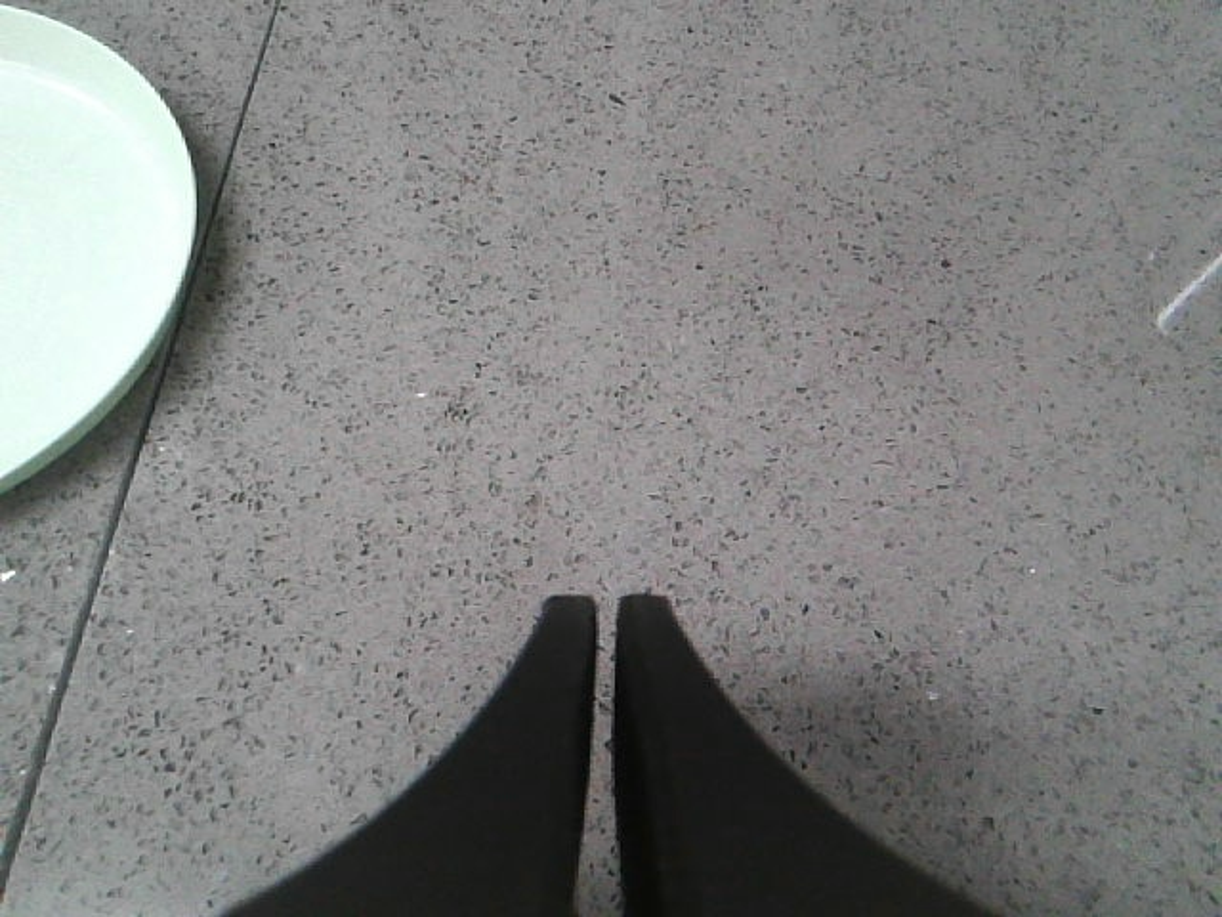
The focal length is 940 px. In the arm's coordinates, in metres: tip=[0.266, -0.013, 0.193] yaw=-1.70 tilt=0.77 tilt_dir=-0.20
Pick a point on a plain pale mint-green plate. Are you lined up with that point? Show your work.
Plain pale mint-green plate: pixel (96, 161)
Spot straight below the gripper: (558, 742)
Gap right in the picture ≈ -0.151 m
Gap up in the picture ≈ 0.173 m
Picture right, in the arm's axes = (cos(yaw), sin(yaw)) = (cos(-1.70), sin(-1.70)) = (-0.129, -0.992)
Picture up, in the arm's axes = (-sin(yaw), cos(yaw)) = (0.992, -0.129)
Move = gap right · picture right + gap up · picture up = -0.151 · (-0.129, -0.992) + 0.173 · (0.992, -0.129) = (0.191, 0.127) m
New position = tip + move = (0.266, -0.013) + (0.191, 0.127) = (0.457, 0.114) m
Distance to move = √(0.191² + 0.127²) = 0.229 m
Lined up (within 0.02 m)? 0.229 ≥ 0.02, so no
